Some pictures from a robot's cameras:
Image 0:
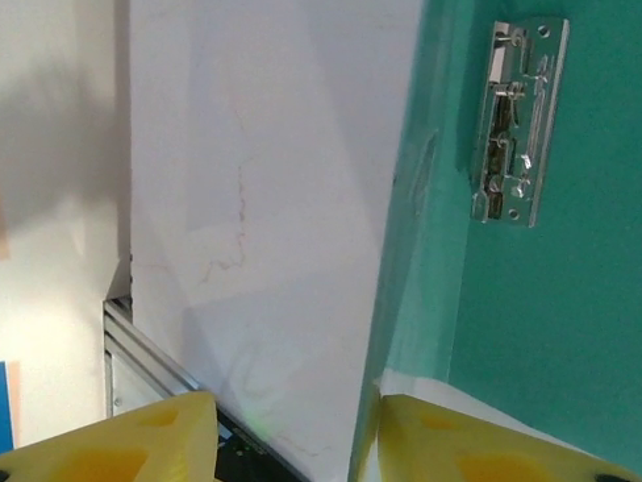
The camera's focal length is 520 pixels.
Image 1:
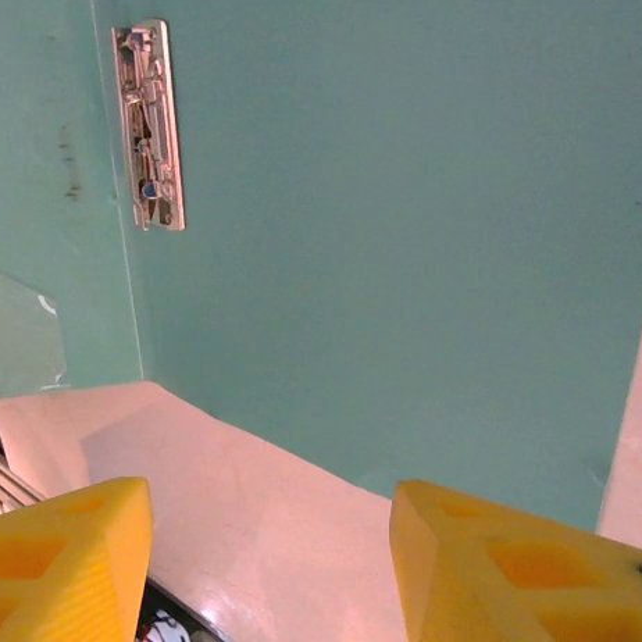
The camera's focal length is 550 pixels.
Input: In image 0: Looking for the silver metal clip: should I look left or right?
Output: right
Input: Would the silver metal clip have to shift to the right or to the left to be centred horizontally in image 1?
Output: right
